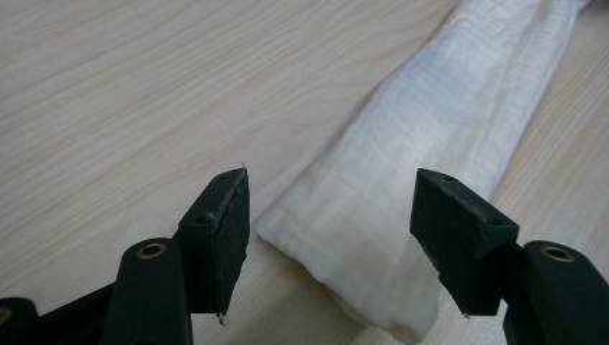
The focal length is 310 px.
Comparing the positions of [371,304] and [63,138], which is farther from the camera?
[63,138]

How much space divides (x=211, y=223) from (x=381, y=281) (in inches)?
3.56

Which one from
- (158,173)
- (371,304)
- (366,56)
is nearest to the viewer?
(371,304)

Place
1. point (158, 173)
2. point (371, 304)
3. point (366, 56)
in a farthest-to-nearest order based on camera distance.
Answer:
1. point (366, 56)
2. point (158, 173)
3. point (371, 304)

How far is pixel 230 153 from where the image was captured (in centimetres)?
16.1

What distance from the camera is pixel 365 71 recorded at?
19.1cm

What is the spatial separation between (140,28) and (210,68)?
63 mm

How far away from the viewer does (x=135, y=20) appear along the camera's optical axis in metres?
0.21

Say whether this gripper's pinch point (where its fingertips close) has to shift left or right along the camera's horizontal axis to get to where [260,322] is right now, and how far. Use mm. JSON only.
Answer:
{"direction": "left", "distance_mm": 27}

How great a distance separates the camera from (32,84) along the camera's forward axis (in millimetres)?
179

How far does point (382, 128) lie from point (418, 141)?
2.0 cm

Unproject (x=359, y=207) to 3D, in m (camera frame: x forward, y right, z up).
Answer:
(0.149, 0.026, -0.017)

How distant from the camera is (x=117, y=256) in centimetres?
13.5

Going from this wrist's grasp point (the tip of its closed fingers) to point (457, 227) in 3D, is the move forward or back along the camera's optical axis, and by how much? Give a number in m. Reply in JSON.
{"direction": "back", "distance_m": 0.036}

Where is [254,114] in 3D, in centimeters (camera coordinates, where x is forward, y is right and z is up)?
(17.3, -2.8, 3.2)

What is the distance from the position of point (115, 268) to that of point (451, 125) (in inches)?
7.11

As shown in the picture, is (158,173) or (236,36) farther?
(236,36)

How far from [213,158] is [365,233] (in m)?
0.08

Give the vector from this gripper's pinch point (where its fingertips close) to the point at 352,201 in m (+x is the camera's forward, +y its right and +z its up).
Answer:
(0.037, 0.013, -0.007)

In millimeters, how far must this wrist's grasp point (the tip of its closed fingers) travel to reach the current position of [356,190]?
42

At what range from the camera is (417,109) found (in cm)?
17.7

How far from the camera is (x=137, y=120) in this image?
0.17 metres

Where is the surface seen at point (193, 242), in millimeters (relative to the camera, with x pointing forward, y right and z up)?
(67, -24, -15)

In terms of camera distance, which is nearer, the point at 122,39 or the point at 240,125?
the point at 240,125

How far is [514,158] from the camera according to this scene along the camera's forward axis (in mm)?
164

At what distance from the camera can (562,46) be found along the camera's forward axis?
207 mm

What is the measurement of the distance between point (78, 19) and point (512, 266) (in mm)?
270
